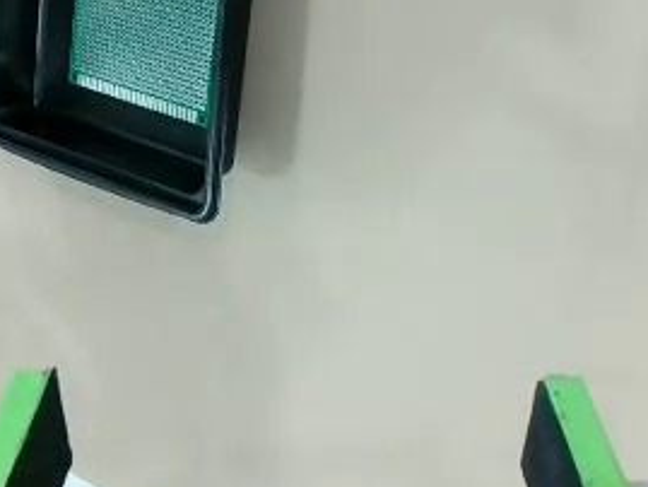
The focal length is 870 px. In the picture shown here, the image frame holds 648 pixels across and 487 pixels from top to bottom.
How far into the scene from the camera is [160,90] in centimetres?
34.6

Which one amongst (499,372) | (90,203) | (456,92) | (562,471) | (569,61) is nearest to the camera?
(562,471)

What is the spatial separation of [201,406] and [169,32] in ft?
0.55

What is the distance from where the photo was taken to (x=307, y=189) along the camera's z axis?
324 mm

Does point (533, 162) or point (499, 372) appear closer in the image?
point (533, 162)

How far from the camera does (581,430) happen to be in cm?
12.1

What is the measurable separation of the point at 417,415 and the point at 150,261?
13.7 cm

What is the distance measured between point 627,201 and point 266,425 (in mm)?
185

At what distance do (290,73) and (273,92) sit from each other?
11 millimetres

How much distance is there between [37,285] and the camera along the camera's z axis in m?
0.43

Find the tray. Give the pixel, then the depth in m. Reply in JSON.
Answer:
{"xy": [22, 34], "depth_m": 0.362}

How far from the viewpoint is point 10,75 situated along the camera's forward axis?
364 mm

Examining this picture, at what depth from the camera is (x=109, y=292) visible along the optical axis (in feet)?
1.31

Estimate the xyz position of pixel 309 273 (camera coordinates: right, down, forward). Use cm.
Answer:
(-0.6, 1.2, 33.5)

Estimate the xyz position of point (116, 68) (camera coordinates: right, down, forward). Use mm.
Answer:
(-89, -74, 356)

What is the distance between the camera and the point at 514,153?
27.9 centimetres

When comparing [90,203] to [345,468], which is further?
[90,203]

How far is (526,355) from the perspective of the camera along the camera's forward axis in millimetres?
297
